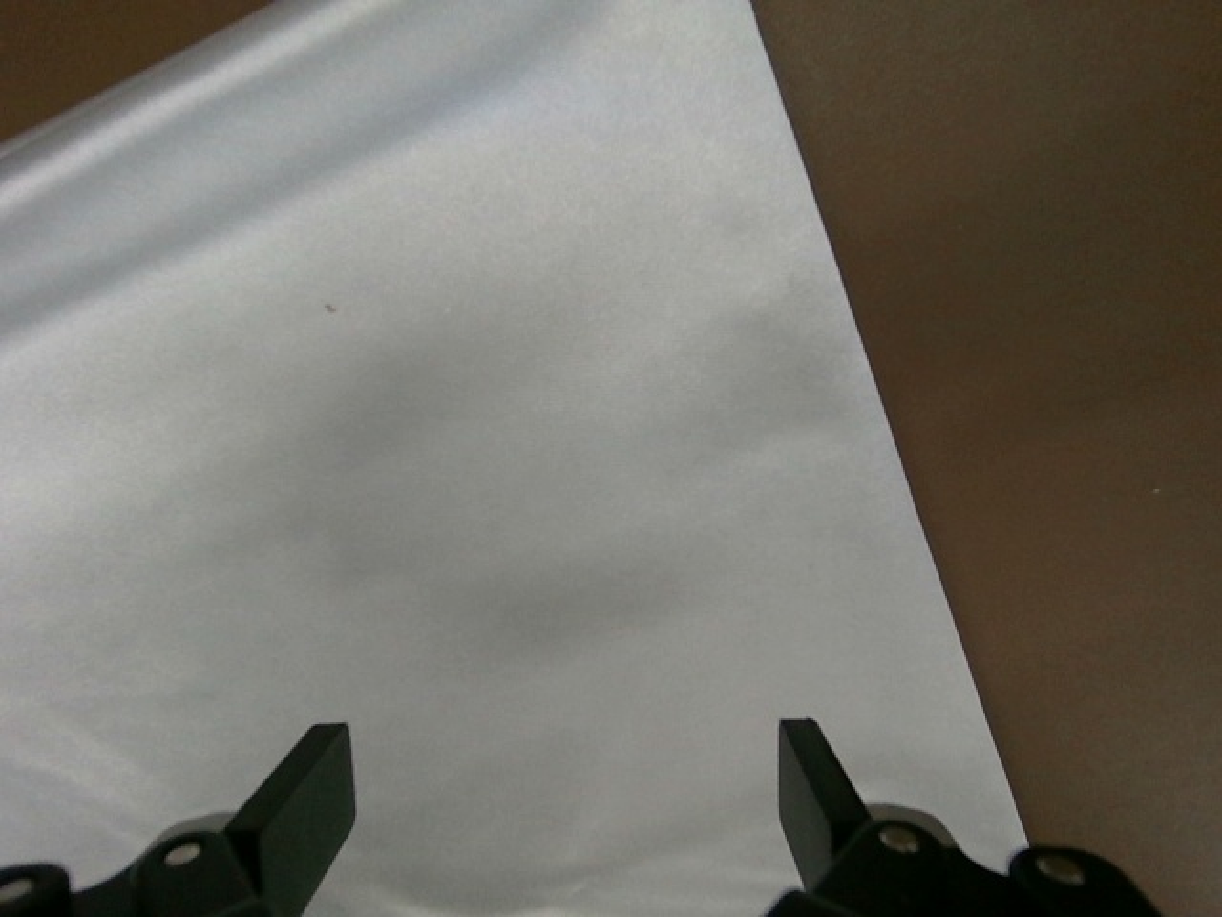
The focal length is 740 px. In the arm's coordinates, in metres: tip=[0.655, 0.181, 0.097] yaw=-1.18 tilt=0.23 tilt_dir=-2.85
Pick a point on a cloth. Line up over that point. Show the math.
Cloth: at (443, 415)
Spot straight below the gripper: (588, 539)
Offset right in the picture ~ -0.046 m
Offset up in the picture ~ 0.045 m
Picture right, in the arm's axes = (cos(yaw), sin(yaw)) = (cos(-1.18), sin(-1.18)) = (0.381, -0.925)
Picture up, in the arm's axes = (-sin(yaw), cos(yaw)) = (0.925, 0.381)
Move = offset right * picture right + offset up * picture up = -0.046 * (0.381, -0.925) + 0.045 * (0.925, 0.381) = (0.024, 0.060) m
Target = tip + move = (0.655, 0.181) + (0.024, 0.060) = (0.679, 0.241) m
Distance to move = sqrt(0.024**2 + 0.060**2) = 0.065 m
Lined up before moving (within 0.02 m)? 0.065 >= 0.02, so no
